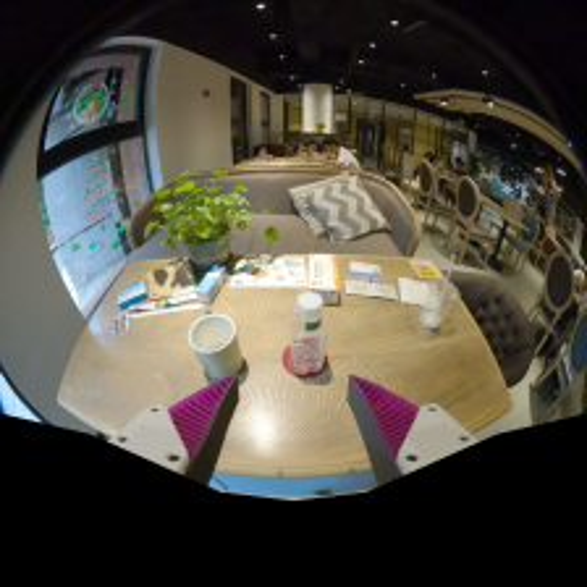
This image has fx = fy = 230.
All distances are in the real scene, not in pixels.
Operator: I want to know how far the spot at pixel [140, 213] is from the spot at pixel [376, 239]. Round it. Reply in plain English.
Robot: Roughly 1.5 m.
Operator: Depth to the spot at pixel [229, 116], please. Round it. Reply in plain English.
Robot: It's roughly 2.6 m from the lens.
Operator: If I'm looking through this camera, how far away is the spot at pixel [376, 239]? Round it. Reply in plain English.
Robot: About 1.3 m.
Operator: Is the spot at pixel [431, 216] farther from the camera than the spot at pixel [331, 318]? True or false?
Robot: True
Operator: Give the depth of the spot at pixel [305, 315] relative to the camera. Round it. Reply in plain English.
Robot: About 0.3 m from the camera.
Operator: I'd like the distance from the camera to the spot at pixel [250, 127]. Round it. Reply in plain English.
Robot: Around 3.7 m.
